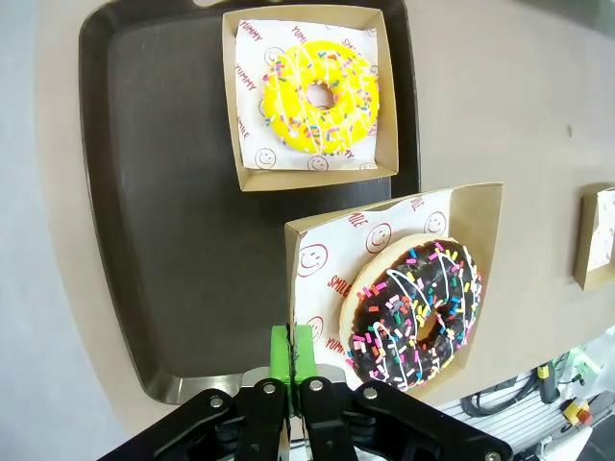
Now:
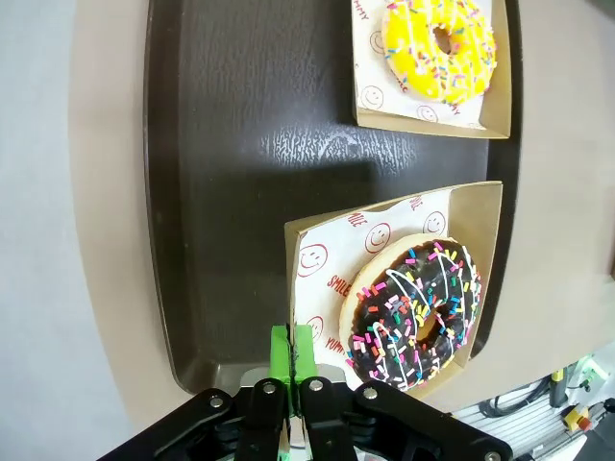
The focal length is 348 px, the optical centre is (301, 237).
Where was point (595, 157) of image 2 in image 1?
[533, 164]
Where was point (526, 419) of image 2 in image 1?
[518, 416]
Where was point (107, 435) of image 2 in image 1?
[104, 439]
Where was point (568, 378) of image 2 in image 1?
[557, 374]
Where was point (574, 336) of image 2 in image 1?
[535, 340]
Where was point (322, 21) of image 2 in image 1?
[217, 98]
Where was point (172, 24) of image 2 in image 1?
[102, 121]
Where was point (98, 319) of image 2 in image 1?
[85, 346]
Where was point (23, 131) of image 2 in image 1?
[12, 210]
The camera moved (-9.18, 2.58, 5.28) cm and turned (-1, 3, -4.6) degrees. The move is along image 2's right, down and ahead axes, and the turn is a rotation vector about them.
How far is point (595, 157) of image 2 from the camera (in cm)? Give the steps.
Match in image 1: (533, 164)
Lens distortion: too large to triangulate
Estimated depth: about 30.7 cm
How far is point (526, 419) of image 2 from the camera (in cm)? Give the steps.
Match in image 1: (518, 416)
Lens distortion: too large to triangulate
Estimated depth: about 66.1 cm
